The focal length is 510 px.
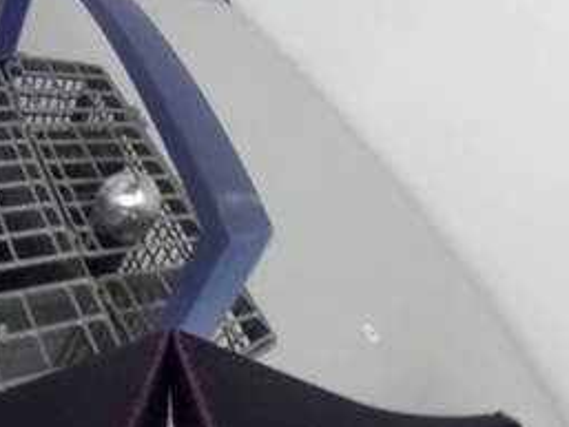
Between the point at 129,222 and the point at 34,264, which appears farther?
the point at 129,222

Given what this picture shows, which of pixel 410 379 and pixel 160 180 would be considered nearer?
pixel 160 180

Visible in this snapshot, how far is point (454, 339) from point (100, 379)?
537mm

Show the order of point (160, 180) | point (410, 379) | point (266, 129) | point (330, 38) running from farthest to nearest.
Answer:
1. point (330, 38)
2. point (266, 129)
3. point (410, 379)
4. point (160, 180)

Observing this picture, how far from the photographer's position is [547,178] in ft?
1.947

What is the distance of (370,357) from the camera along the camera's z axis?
44.3 centimetres

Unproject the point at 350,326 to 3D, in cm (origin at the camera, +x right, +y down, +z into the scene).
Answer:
(6.4, 10.3, 45.7)

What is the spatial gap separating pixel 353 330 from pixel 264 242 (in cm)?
34.7

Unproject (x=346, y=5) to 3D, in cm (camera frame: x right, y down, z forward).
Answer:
(11.3, -33.6, 77.4)

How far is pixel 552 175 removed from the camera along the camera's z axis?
58.9cm

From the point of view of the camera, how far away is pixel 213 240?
12.6 cm

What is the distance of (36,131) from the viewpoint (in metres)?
0.231

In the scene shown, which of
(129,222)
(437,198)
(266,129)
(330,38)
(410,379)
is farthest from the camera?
(330,38)

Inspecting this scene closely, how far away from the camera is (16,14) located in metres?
0.234

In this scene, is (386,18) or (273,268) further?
(386,18)

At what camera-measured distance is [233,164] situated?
0.135 metres

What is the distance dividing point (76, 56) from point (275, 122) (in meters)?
0.269

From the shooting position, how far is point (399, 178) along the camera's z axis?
0.748 m

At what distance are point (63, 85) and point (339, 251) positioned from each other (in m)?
0.340

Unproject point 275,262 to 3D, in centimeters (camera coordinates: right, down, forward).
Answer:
(-0.8, 4.4, 46.0)

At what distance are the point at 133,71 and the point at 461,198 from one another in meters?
0.616

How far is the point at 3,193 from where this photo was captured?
0.194 m

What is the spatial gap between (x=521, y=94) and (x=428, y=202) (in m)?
0.209
